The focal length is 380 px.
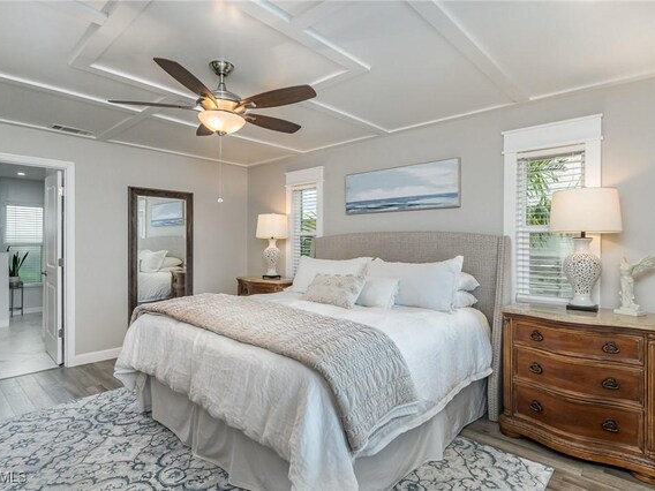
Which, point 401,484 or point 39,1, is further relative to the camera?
point 401,484

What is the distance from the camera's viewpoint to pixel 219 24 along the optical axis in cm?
202

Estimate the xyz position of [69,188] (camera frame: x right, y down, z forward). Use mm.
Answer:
(-2846, -629, 4081)

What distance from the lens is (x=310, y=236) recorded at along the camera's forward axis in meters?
4.98

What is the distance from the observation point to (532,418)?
104 inches

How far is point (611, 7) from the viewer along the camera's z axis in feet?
6.32

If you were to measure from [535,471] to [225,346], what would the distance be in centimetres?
200

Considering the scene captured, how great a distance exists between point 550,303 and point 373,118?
2.20m

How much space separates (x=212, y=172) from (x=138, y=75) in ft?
9.04

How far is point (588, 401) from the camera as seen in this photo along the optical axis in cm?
241

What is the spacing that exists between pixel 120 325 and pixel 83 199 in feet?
5.07

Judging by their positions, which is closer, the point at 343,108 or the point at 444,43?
the point at 444,43

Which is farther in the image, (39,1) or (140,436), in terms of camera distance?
(140,436)

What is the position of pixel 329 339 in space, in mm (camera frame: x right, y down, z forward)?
(7, 495, 1989)

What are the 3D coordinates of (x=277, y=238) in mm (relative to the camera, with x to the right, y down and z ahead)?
(-661, -98, 4931)

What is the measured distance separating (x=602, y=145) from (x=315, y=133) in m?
2.52

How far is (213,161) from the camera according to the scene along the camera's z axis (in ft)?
17.6

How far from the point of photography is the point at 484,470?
231 cm

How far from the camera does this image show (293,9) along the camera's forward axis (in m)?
1.89

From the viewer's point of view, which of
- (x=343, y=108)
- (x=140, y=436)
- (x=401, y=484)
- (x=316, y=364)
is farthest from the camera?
(x=343, y=108)

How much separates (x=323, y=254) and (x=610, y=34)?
10.4ft

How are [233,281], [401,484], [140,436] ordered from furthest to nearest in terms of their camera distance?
[233,281] → [140,436] → [401,484]

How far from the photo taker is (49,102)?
3106mm
